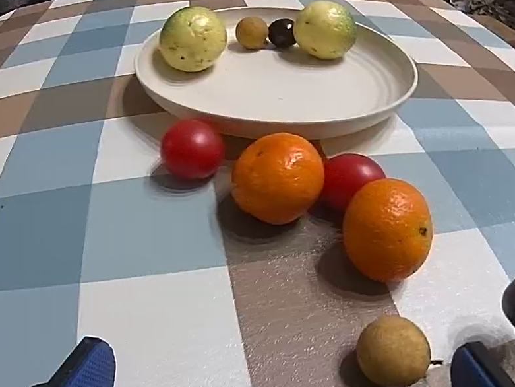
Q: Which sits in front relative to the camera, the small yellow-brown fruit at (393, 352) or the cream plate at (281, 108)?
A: For the small yellow-brown fruit at (393, 352) versus the cream plate at (281, 108), closer to the camera is the small yellow-brown fruit.
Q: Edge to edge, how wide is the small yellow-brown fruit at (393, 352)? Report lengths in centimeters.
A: The physical width of the small yellow-brown fruit at (393, 352) comes out to 2.5 cm.
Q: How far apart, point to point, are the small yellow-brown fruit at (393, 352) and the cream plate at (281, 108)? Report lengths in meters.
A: The actual distance between the small yellow-brown fruit at (393, 352) and the cream plate at (281, 108) is close to 0.177 m.
